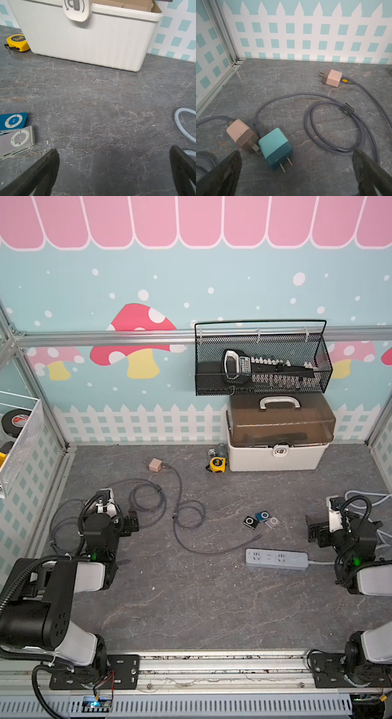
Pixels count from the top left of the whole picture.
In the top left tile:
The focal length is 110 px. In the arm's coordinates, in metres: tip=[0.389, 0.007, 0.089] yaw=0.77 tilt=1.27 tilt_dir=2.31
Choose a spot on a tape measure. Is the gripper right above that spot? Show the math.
Tape measure: at (17, 42)
Where the gripper would land: (106, 178)
Offset right in the picture ≈ -0.257 m
Offset up in the picture ≈ 0.270 m
Picture right, in the arm's axes = (cos(yaw), sin(yaw)) = (cos(0.77), sin(0.77)) = (0.718, 0.696)
Picture up, in the arm's axes = (-sin(yaw), cos(yaw)) = (-0.696, 0.718)
Move = offset right · picture right + offset up · picture up = -0.257 · (0.718, 0.696) + 0.270 · (-0.696, 0.718) = (-0.372, 0.015) m
New position = tip + move = (0.389, 0.007) + (-0.372, 0.015) = (0.017, 0.022) m
Length of the move = √((-0.372)² + 0.015²) = 0.372 m
Lined up (within 0.02 m)? 0.372 ≥ 0.02, so no
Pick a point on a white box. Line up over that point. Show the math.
White box: at (87, 37)
Where the gripper would land: (106, 178)
Offset right in the picture ≈ -0.061 m
Offset up in the picture ≈ 0.226 m
Picture right, in the arm's axes = (cos(yaw), sin(yaw)) = (cos(0.77), sin(0.77)) = (0.718, 0.696)
Picture up, in the arm's axes = (-sin(yaw), cos(yaw)) = (-0.696, 0.718)
Move = offset right · picture right + offset up · picture up = -0.061 · (0.718, 0.696) + 0.226 · (-0.696, 0.718) = (-0.201, 0.120) m
New position = tip + move = (0.389, 0.007) + (-0.201, 0.120) = (0.188, 0.127) m
Length of the move = √((-0.201)² + 0.120²) = 0.234 m
Lined up before the move (within 0.02 m)? 0.234 ≥ 0.02, so no
